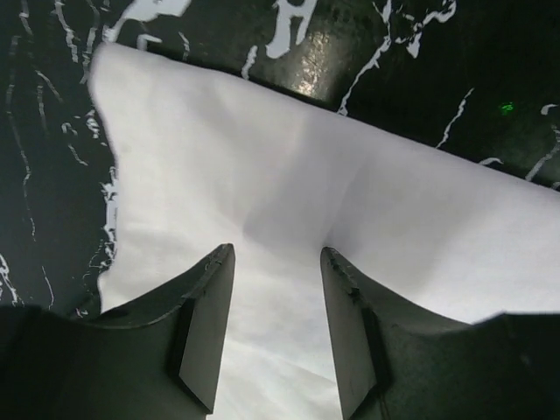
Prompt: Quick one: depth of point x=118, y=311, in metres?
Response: About 0.076 metres.

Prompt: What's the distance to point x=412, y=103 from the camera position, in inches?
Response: About 4.6 inches.

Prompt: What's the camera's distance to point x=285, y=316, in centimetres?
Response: About 17.5 centimetres.

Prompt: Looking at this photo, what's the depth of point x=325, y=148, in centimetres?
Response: About 13.1 centimetres.

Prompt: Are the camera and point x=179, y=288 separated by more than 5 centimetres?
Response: Yes.

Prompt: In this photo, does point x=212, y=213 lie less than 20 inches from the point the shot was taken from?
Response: Yes.

